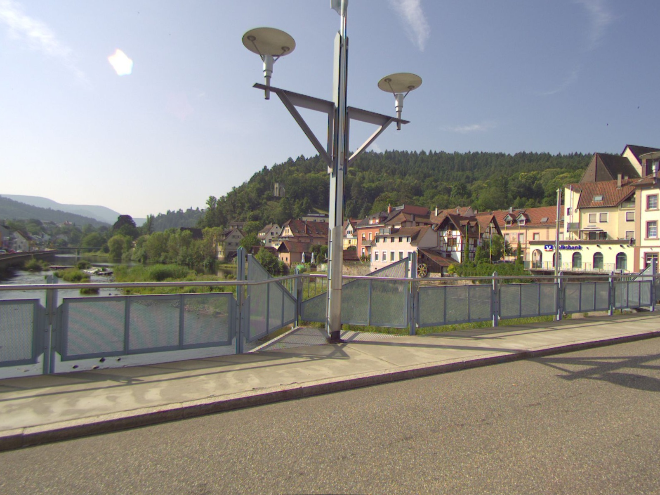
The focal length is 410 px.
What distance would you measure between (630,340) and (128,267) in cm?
7919

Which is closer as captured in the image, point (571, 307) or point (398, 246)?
point (571, 307)

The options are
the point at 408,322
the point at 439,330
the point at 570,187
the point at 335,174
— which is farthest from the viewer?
the point at 570,187

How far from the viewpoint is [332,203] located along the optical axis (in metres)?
6.64

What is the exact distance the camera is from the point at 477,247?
6615cm

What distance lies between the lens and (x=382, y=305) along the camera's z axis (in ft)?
24.5

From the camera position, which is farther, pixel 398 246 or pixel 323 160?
pixel 398 246

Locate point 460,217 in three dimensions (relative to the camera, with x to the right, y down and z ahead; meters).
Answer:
(24.84, -5.42, 77.21)

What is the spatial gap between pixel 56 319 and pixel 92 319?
0.37 meters

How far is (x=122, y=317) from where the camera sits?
5.07 m

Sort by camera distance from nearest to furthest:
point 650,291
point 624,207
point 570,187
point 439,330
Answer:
point 650,291 < point 439,330 < point 624,207 < point 570,187

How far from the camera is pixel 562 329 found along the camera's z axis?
25.5 feet

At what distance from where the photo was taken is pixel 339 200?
6669mm

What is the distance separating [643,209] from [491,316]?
51668 mm

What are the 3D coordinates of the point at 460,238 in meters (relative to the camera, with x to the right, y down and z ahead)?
(24.12, -1.67, 75.44)

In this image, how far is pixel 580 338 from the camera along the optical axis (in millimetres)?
7025

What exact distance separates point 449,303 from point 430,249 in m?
70.1

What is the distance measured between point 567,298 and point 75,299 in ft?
33.4

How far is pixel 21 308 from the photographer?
454 centimetres

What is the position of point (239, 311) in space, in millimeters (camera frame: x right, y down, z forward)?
(-1292, 885, 5819)

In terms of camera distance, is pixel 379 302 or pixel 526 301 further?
pixel 526 301

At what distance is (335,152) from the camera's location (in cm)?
656

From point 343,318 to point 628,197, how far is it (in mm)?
68920
